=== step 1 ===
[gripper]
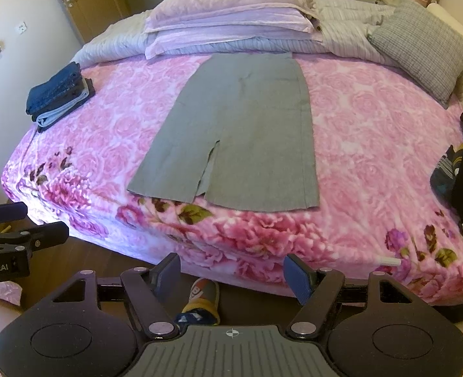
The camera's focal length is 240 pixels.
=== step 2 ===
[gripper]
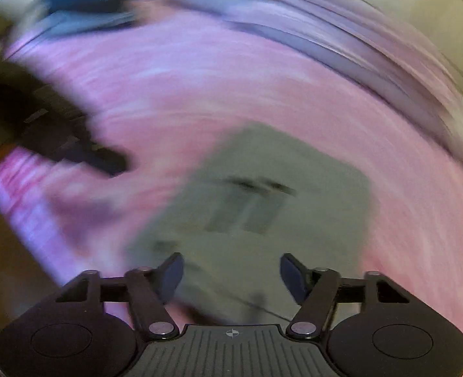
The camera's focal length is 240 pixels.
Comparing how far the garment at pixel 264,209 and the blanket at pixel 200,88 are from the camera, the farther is the blanket.
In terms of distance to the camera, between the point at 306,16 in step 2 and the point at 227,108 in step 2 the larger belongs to the point at 306,16 in step 2.
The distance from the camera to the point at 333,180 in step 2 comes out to 315 millimetres.
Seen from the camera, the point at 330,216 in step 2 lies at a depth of 275 millimetres.
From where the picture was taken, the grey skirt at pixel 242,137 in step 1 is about 639 millimetres away.
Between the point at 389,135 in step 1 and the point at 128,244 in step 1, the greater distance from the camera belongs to the point at 128,244 in step 1.
